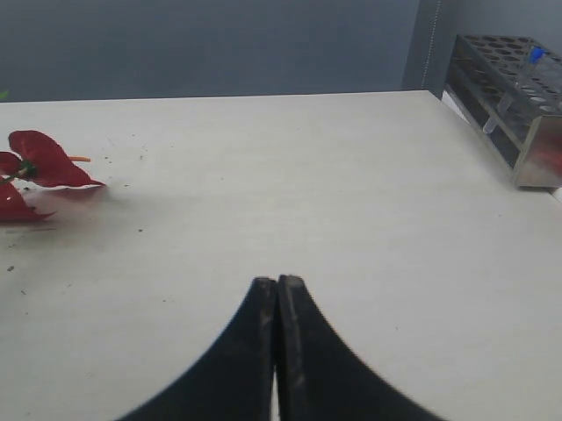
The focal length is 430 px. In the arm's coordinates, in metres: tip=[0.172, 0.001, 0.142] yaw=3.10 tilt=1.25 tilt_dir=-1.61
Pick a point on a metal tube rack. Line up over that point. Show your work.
Metal tube rack: at (514, 96)
Spot straight below the gripper: below the image
Error right in the image ≈ 0.250 m
Error up in the image ≈ 0.349 m
Image right, in the arm's axes = (cos(yaw), sin(yaw)) = (cos(3.10), sin(3.10)) = (-0.999, 0.042)
Image up, in the arm's axes = (-sin(yaw), cos(yaw)) = (-0.042, -0.999)
Move = error right × image right + error up × image up = 0.250 × (-0.999, 0.042) + 0.349 × (-0.042, -0.999) = (-0.264, -0.338) m
Target = tip + move = (0.172, 0.001) + (-0.264, -0.338) = (-0.092, -0.337) m
Distance to move = √((-0.264)² + (-0.338)²) = 0.429 m
Lined up to begin with (within 0.02 m)? 0.429 ≥ 0.02, so no
